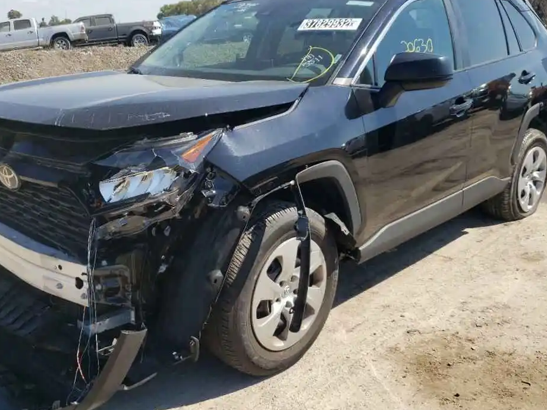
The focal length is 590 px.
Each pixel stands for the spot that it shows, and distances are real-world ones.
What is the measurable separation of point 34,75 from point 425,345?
961 cm

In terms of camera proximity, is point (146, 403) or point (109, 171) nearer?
point (109, 171)

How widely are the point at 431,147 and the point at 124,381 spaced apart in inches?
91.0

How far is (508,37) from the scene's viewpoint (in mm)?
4747

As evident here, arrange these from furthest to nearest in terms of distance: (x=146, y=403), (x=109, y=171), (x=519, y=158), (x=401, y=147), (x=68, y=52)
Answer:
(x=68, y=52), (x=519, y=158), (x=401, y=147), (x=146, y=403), (x=109, y=171)

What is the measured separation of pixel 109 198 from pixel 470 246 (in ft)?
11.1

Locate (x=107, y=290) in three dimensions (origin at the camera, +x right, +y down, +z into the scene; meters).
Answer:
(-0.67, 0.35, 2.40)

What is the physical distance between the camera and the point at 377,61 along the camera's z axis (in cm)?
338

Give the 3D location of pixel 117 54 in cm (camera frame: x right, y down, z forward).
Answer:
(-373, -359, 1397)

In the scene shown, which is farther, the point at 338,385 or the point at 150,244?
the point at 338,385

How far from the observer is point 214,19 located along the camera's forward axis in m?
4.28

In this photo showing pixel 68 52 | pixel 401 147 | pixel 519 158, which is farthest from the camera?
pixel 68 52

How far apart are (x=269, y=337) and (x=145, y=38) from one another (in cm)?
2329

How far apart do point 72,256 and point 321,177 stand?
4.15 ft

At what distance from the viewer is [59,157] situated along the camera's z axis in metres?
2.51

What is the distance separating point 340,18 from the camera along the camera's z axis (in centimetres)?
354

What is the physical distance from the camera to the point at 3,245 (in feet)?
9.04

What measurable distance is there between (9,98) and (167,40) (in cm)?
180

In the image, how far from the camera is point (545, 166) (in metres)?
5.38

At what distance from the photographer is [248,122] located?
272 cm

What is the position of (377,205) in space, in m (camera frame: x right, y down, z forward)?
(0.59, 0.00, 3.42)

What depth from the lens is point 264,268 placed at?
2774mm

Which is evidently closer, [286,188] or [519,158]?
[286,188]
